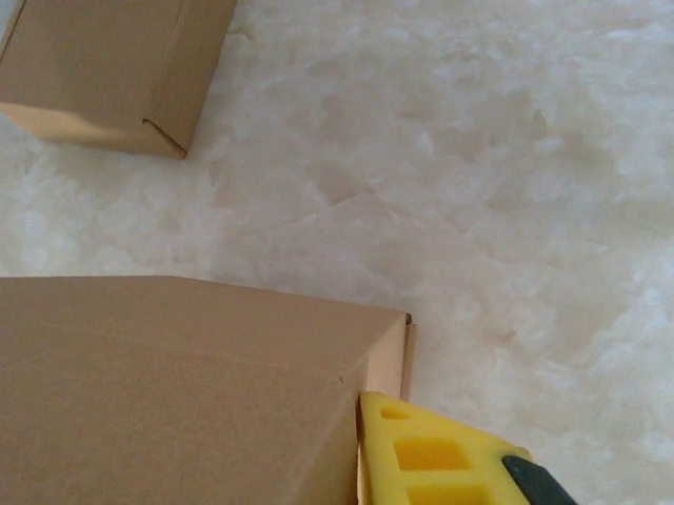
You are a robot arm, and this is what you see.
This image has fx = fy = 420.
From this vantage point, how far off is point (x=535, y=440) (inches)? Leave out the unit.
Answer:
9.3
Which lies at a shorter distance from the camera: point (x=378, y=19) or point (x=270, y=430)?
Answer:
point (x=270, y=430)
Guess how far point (x=92, y=262) is from the lens. (Unit: inches) Leave out the unit.
Answer:
12.6
What's the range from the camera to point (x=60, y=392) (inches)? Leave out the unit.
Answer:
2.7
Looking at this photo, what's the depth of point (x=494, y=124) (inches)? Leave out the unit.
Answer:
11.1
i need the depth for point (x=50, y=315)
(Unit: inches) Leave out the unit.
Answer:
4.5
How far would I have to move to get from point (x=92, y=262) to point (x=270, y=430) in a straight line (inches)? Leave out the unit.
Answer:
12.4
Distance, point (x=494, y=124) to point (x=60, y=392) (inches)? Leave out the unit.
Answer:
11.3
